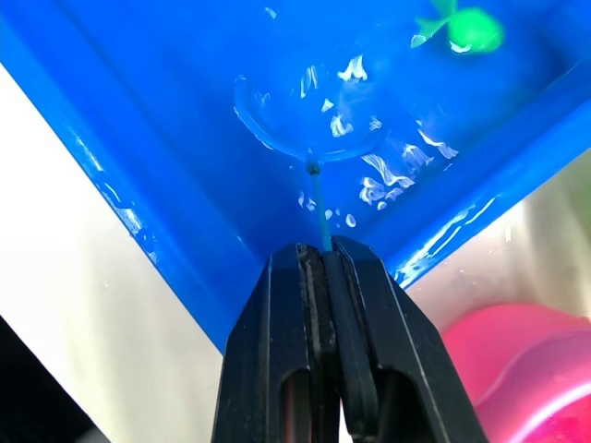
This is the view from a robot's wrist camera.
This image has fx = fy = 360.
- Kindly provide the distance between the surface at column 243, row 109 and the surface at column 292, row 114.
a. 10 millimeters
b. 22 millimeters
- b
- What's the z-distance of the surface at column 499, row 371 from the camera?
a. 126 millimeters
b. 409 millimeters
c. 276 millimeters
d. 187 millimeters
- a
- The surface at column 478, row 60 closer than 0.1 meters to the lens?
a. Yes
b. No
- b
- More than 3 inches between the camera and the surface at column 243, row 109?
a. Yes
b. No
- a
